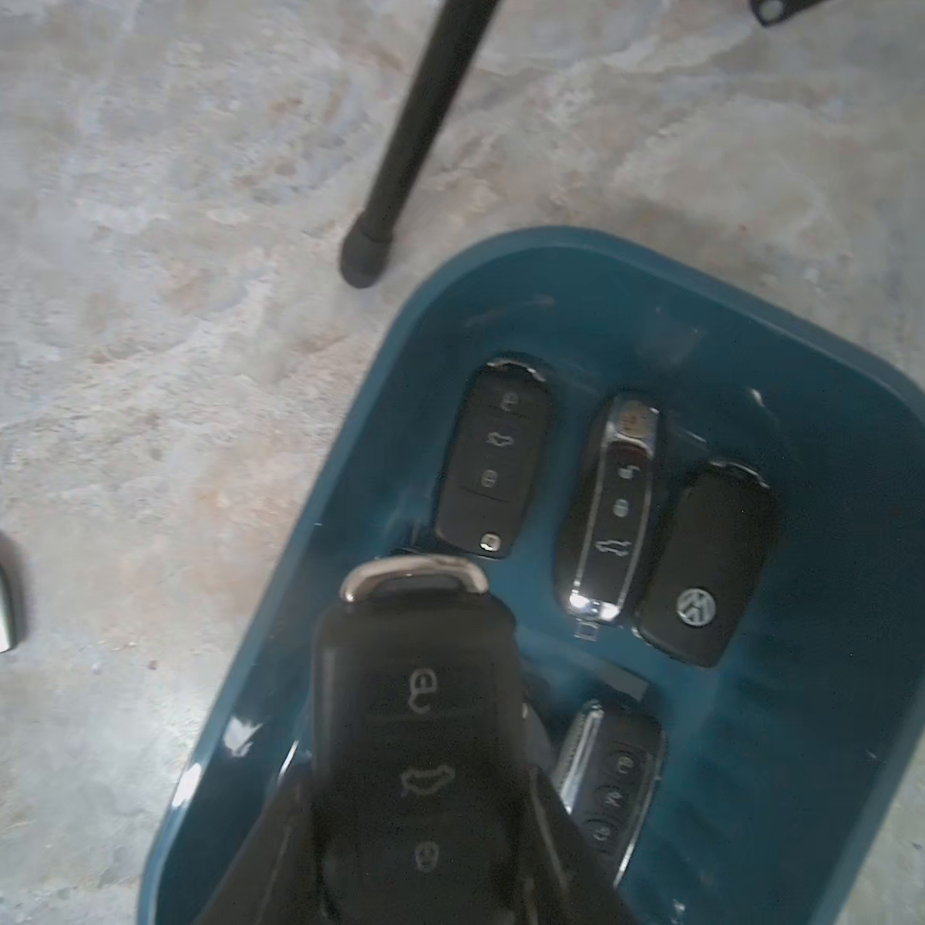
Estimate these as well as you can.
How long do you think the car key located at (600, 534) is, in inches? Return JSON.
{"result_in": 3.1}
wondering how long the key fob located at (724, 522) is
Give it in inches. Return JSON.
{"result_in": 2.7}
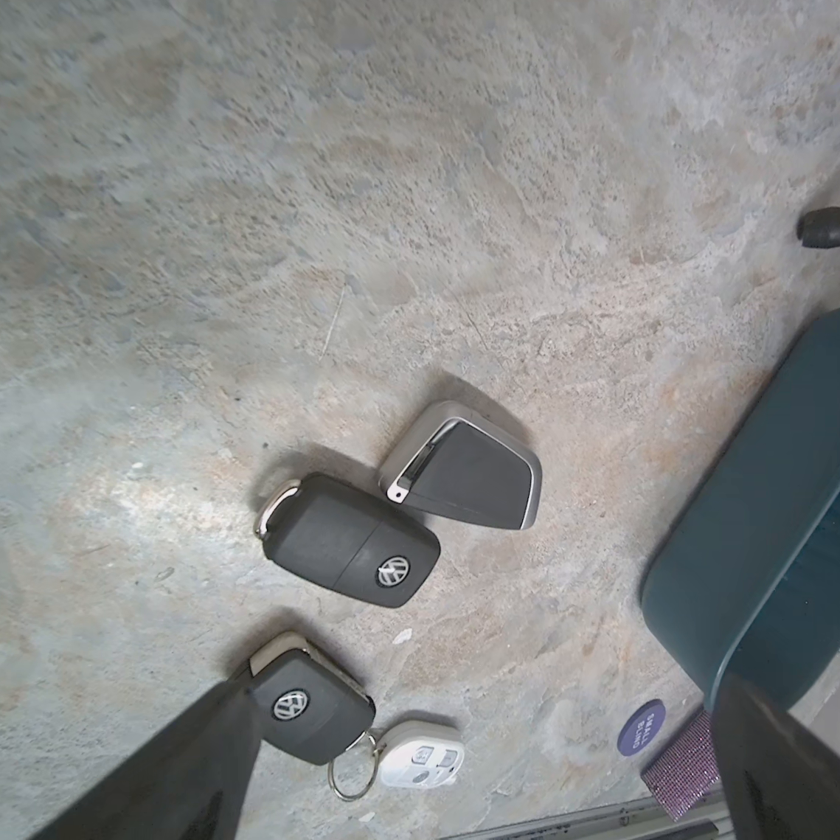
How long do you think the black car key located at (341, 537) is, in inches? Return JSON.
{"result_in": 2.5}
